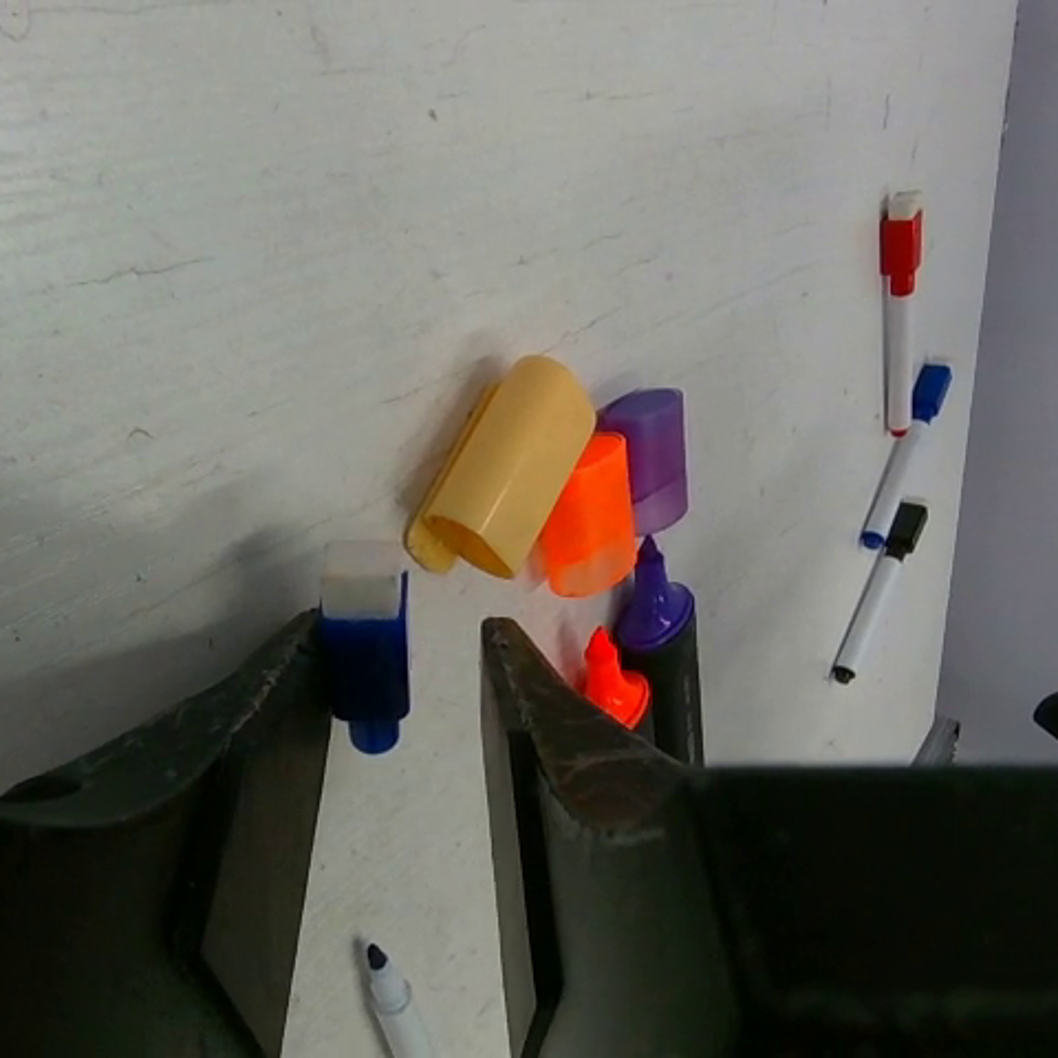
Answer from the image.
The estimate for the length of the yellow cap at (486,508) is 4.1 cm.
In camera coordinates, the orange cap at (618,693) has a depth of 21.7 cm.
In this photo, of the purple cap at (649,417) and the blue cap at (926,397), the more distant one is the blue cap.
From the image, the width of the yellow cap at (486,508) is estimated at 2.2 cm.
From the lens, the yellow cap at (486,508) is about 15.7 cm away.
